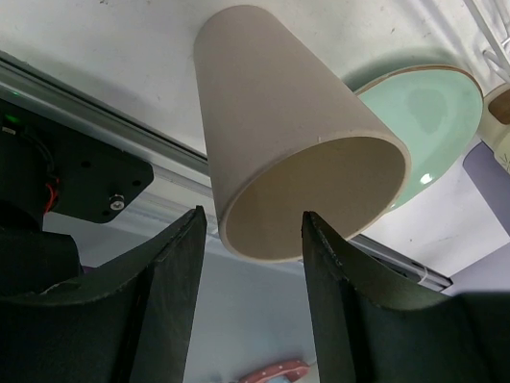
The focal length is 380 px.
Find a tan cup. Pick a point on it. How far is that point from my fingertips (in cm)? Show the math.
Where the fingertips would meet: pixel (252, 216), depth ≈ 14.9 cm
Tan cup: pixel (295, 145), depth ≈ 12.4 cm
Ahead = object depth − fingertip depth = 12.4 − 14.9 = -2.5 cm
Right of the fingertips ≈ 1.5 cm
Down from the fingertips ≈ -2.6 cm
Total distance = √(ahead² + right² + down²) = √((-2.5)² + 1.5² + (-2.6)²) = 3.9 cm
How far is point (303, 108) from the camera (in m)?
0.135
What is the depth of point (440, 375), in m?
0.040
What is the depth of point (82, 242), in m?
0.328
